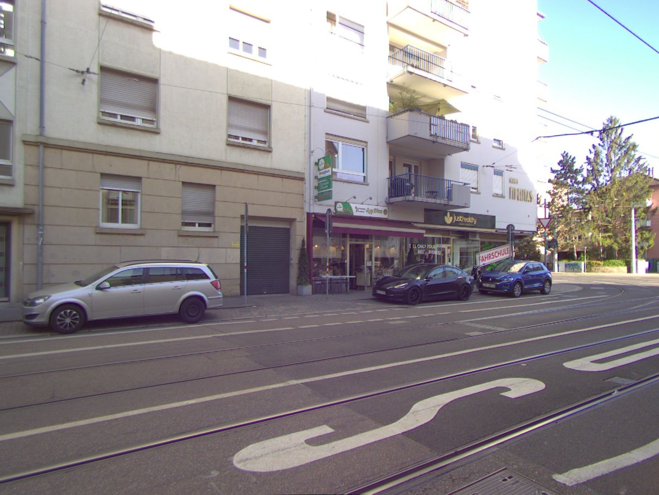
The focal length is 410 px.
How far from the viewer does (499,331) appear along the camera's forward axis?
27.2 ft

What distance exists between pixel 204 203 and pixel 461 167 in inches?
574

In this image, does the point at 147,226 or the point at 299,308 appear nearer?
the point at 299,308

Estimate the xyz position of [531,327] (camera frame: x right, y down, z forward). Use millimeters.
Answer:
(4276, 1623, 8683)

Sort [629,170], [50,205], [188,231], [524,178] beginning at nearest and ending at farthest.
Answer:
[50,205] < [188,231] < [524,178] < [629,170]

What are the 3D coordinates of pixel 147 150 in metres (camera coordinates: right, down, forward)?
(-5.94, -3.04, 13.12)

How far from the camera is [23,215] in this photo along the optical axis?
11.3 meters

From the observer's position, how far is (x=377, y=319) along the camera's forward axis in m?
9.78

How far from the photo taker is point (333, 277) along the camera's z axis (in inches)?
710

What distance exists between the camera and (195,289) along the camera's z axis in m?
10.3

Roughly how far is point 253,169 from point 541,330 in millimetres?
10979

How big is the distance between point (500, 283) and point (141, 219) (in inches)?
573

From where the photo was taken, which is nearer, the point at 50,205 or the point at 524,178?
the point at 50,205

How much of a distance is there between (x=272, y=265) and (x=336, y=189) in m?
4.28

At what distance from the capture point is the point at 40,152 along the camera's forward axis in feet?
38.0

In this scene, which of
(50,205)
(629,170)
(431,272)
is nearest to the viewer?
(50,205)

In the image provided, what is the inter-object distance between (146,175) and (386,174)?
12.4 metres

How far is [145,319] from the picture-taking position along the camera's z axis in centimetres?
1004

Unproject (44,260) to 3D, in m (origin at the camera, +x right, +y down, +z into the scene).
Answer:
(-8.27, 0.37, 11.61)

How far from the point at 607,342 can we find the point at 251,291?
38.0 feet

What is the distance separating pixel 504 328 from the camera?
8662 mm

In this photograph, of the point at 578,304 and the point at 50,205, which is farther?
the point at 578,304

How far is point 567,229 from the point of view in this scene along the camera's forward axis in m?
57.0
